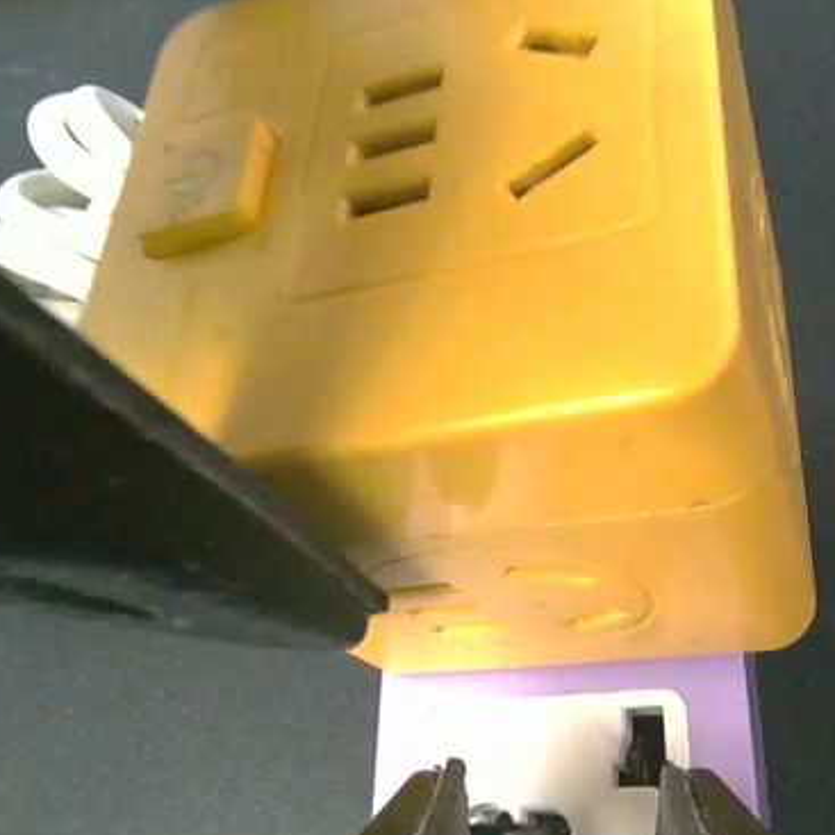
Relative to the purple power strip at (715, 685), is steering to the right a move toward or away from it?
toward

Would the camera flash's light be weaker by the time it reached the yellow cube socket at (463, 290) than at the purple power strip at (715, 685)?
no

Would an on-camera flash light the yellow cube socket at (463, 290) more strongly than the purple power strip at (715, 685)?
yes

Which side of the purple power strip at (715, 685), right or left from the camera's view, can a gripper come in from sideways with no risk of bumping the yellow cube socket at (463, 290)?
right

